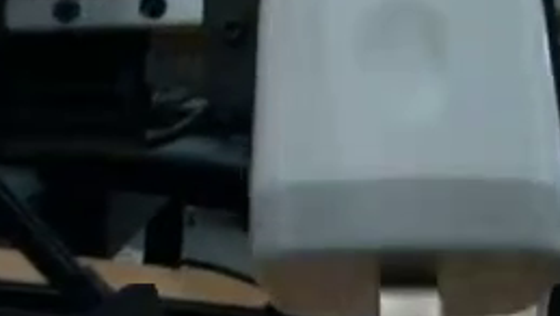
Query: Which of the spot at pixel <396, 169> and the spot at pixel <40, 85> is at the greater distance from the camera?
a. the spot at pixel <396, 169>
b. the spot at pixel <40, 85>
Result: b
Query: Which is farther out, the spot at pixel <187, 288> or the spot at pixel <364, 295>?
a. the spot at pixel <187, 288>
b. the spot at pixel <364, 295>
Result: a
Query: Please estimate how far the spot at pixel <40, 85> lies from the spot at pixel <396, 169>.
a. 0.05 metres
b. 0.10 metres
Result: b
